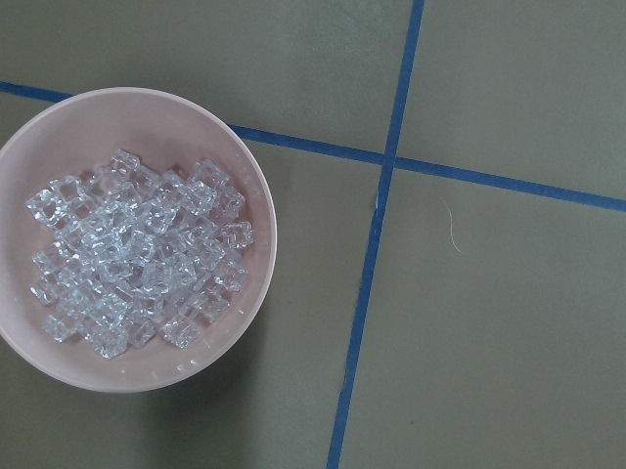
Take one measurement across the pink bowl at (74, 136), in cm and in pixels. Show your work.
True size ≈ 20.0 cm
Edges: (138, 88), (138, 390)
Apparent size = 390 - 88 = 302 px
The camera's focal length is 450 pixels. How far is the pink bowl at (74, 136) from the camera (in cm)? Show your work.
Depth = focal length · true size / apparent size = 450 · 20.0 / 302 = 29.8 cm
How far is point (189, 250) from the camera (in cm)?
34.9
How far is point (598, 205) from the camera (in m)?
0.403
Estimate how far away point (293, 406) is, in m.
0.389
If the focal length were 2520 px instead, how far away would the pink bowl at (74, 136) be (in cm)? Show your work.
Depth = focal length · true size / apparent size = 2520 · 20.0 / 302 = 166.9 cm
